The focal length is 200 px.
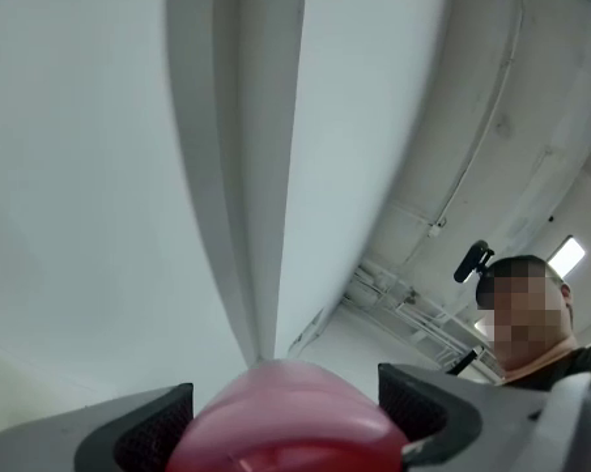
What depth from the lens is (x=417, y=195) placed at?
166.0 cm

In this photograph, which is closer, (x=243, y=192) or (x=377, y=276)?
(x=243, y=192)

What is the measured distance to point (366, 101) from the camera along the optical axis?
523mm

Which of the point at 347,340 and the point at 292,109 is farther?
the point at 347,340

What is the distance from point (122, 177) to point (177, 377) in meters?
0.852

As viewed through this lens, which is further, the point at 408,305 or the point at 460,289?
the point at 408,305

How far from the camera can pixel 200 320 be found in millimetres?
643

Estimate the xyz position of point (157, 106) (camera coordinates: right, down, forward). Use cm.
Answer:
(-22.9, -23.5, 27.6)

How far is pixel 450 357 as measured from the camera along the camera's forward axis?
2015 mm

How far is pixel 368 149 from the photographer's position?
2.364 feet

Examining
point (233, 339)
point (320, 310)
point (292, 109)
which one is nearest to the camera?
point (292, 109)

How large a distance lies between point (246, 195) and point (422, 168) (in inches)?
64.30

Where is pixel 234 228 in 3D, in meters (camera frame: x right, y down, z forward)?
(-0.185, -0.027, 0.591)

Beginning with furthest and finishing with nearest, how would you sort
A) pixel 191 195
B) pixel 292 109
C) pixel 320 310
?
1. pixel 320 310
2. pixel 191 195
3. pixel 292 109

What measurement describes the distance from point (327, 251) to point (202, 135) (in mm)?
721

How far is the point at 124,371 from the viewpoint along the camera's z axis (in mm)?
399

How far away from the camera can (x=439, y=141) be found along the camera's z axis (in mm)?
1353

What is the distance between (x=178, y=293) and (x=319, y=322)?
193.2 cm

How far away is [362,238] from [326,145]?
1256mm

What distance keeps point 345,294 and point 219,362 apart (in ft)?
7.367

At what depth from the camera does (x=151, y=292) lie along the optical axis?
0.418 meters

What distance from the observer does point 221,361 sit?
37.56 inches

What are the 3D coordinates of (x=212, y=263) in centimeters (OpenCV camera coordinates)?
(-25.7, 8.0, 57.4)
